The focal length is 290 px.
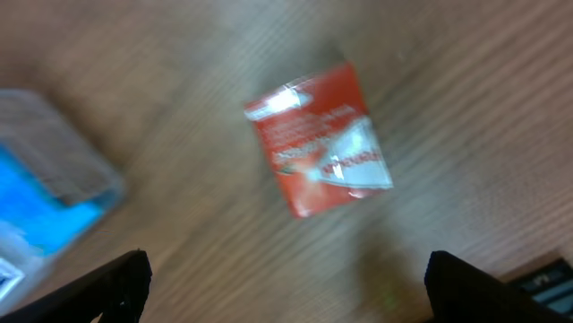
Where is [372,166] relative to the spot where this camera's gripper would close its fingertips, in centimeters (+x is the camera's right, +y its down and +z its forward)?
(5.7, -3.1, 9.4)

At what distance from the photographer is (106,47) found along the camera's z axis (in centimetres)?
20.8

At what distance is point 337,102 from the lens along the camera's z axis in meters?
0.175

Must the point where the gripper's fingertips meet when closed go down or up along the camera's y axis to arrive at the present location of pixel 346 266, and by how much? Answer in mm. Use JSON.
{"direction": "down", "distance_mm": 57}

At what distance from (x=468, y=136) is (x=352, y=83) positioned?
103 mm

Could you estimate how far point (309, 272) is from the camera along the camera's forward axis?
0.848ft

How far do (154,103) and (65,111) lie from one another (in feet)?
0.246

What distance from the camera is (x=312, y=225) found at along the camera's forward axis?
0.795ft

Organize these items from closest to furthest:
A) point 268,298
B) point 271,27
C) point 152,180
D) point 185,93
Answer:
point 271,27 < point 185,93 < point 152,180 < point 268,298

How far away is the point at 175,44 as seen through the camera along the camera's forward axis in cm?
20.3

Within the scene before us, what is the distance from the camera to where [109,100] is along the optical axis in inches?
8.72

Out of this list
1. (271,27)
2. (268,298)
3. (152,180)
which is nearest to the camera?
(271,27)

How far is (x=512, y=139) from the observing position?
20.5 cm

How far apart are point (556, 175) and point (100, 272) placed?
0.282 meters

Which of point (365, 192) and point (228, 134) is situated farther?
point (228, 134)

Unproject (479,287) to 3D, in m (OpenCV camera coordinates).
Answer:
(0.047, 0.030, 0.069)

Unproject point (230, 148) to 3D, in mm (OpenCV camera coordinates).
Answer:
(-41, -9, 226)

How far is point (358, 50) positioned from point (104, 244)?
0.275 meters

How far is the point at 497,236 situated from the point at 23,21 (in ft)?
1.290

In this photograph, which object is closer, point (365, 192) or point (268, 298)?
point (365, 192)

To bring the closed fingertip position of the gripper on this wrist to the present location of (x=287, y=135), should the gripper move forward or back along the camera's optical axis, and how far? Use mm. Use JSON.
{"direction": "forward", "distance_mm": 89}

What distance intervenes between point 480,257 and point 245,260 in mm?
199

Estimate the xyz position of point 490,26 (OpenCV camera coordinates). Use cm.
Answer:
(13.1, -8.5, 18.3)

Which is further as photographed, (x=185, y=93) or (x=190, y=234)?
(x=190, y=234)

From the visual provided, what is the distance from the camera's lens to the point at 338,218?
23.8cm

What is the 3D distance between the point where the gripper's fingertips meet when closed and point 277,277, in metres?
0.183

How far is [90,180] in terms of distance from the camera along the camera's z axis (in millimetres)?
205
